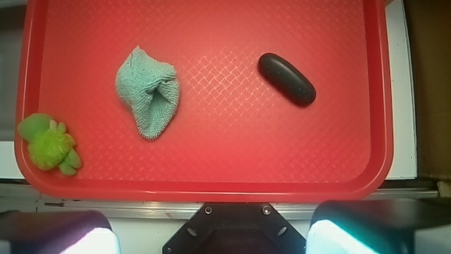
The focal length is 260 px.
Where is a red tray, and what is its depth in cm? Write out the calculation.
Pixel: (203, 166)
Edges: (20, 70), (388, 70)
Apparent size = 388 - 20 = 368 px
Actual size ≈ 42.0 cm
Distance = focal length * actual size / apparent size = 260 * 42.0 / 368 = 29.7 cm
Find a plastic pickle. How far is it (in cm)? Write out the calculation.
Pixel: (287, 79)
Edges: (260, 56), (313, 101)
Apparent size = sqrt((313 - 260)^2 + (101 - 56)^2) = 70 px
Actual size ≈ 7.5 cm
Distance = focal length * actual size / apparent size = 260 * 7.5 / 70 = 27.9 cm
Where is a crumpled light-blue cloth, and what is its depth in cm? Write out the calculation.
Pixel: (149, 91)
Edges: (116, 75), (175, 112)
Apparent size = sqrt((175 - 116)^2 + (112 - 75)^2) = 70 px
Actual size ≈ 7.3 cm
Distance = focal length * actual size / apparent size = 260 * 7.3 / 70 = 27.1 cm
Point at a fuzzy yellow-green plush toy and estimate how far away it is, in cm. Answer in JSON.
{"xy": [48, 144], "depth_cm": 27.1}
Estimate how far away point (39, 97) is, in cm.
29.8
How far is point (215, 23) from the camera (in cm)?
30.0
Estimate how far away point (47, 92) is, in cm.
29.7
